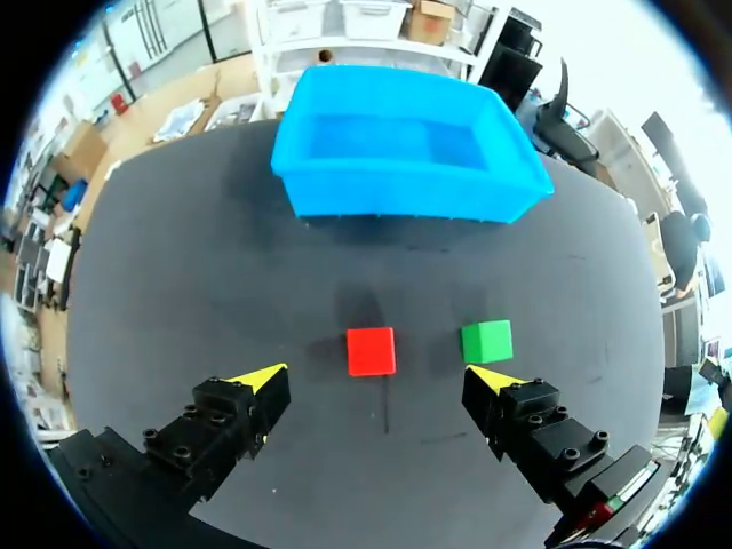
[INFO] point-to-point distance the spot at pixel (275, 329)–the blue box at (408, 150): 22.5 centimeters
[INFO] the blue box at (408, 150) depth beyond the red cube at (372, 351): 8.9 centimeters
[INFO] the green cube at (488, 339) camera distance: 16.1 centimeters
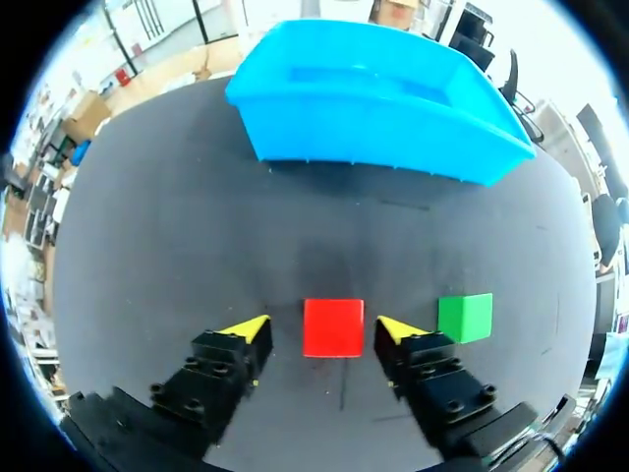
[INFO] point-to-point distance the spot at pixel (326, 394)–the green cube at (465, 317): 10.0 centimeters
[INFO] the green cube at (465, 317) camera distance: 9.8 centimeters
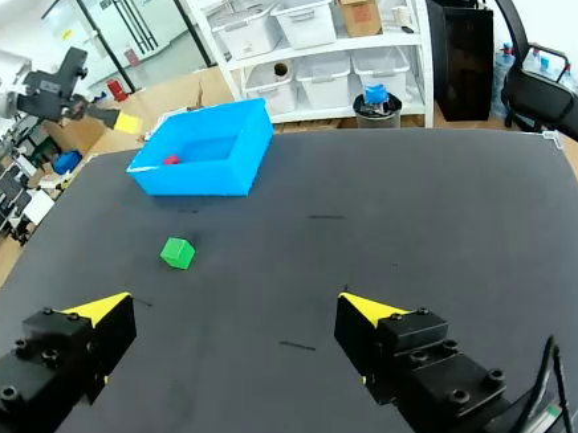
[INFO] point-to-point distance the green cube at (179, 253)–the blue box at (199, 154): 25.0 centimeters
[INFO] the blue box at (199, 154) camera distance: 51.8 centimeters
